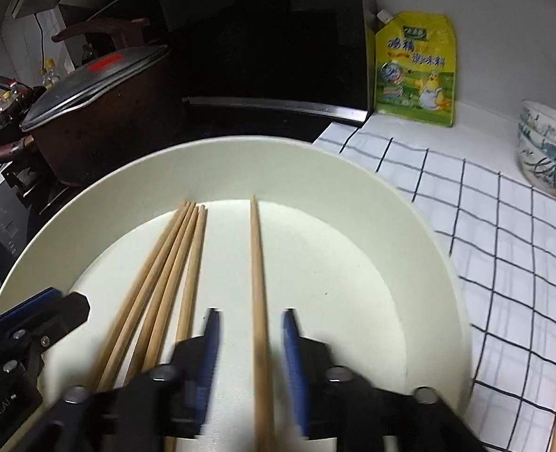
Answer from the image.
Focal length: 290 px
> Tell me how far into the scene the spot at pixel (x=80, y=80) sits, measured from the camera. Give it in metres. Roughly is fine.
about 0.20 m
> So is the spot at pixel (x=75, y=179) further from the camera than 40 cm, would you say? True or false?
false
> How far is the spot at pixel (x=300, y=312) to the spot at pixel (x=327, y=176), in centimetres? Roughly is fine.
about 9 cm
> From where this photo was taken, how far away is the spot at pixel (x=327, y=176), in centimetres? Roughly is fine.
about 19 cm
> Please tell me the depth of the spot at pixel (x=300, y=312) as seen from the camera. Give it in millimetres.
about 169 mm
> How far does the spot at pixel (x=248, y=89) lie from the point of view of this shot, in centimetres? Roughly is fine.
about 47 cm
